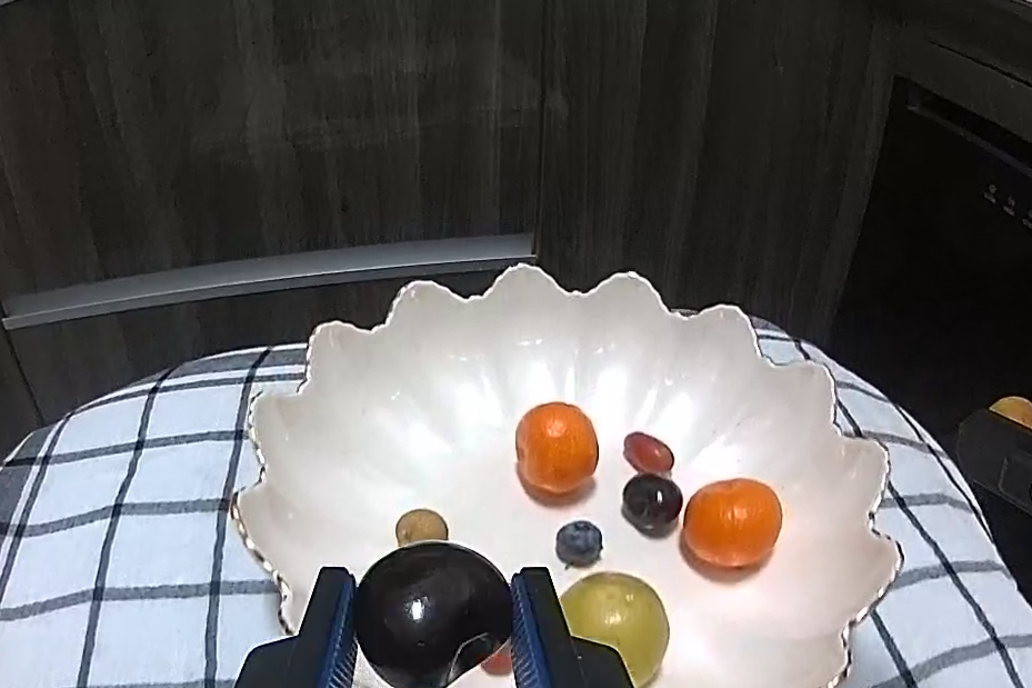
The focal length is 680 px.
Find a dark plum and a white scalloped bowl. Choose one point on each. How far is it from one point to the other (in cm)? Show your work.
Dark plum: at (430, 615), depth: about 11.0 cm
White scalloped bowl: at (408, 337), depth: about 36.6 cm
Difference across the image: about 7.6 cm
Depth difference = 36.6 - 11.0 = 25.6 cm
Total distance = sqrt(difference across the image^2 + depth difference^2) = sqrt(7.6^2 + 25.6^2) = 26.7 cm
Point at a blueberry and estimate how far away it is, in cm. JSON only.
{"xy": [580, 542], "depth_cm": 29.5}
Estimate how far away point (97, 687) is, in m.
0.25
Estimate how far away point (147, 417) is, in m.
0.39
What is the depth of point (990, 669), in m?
0.23
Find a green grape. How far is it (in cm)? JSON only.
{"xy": [615, 622], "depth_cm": 23.1}
